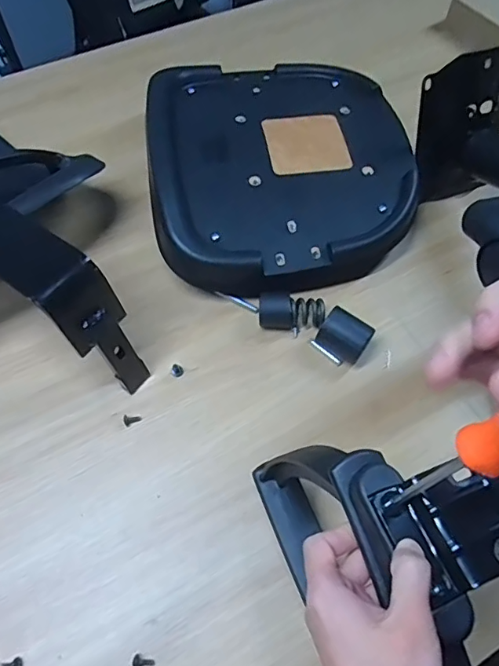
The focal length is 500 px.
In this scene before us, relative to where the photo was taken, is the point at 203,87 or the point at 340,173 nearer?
the point at 340,173

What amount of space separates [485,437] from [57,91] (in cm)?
119.2

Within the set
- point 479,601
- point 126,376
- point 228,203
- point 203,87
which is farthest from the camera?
point 203,87

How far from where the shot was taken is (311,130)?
828 millimetres

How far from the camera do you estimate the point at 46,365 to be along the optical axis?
69.7cm

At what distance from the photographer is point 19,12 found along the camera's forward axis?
48.08 inches

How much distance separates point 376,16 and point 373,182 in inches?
38.71

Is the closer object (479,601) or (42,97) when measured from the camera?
(479,601)

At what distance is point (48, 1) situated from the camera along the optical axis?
1211mm

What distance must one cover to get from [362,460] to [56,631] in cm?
40.8

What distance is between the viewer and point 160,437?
2.108ft

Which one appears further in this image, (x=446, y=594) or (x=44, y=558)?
(x=44, y=558)

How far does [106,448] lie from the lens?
0.632 metres

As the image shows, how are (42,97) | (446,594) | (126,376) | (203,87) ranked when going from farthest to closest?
(42,97)
(203,87)
(126,376)
(446,594)

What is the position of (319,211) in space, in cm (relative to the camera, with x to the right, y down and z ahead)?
(10.5, -18.1, 75.2)

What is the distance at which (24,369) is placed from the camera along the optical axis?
2.288ft

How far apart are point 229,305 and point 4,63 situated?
102.6 cm

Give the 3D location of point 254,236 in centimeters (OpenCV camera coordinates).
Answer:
(0.7, -14.1, 73.2)

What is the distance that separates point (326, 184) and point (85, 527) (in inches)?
22.85

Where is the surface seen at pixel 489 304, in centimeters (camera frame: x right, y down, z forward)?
(10.6, -1.3, 22.4)

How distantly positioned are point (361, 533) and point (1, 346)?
1.910 feet

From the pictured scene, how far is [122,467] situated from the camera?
0.621 m

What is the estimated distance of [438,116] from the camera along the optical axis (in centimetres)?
75.5
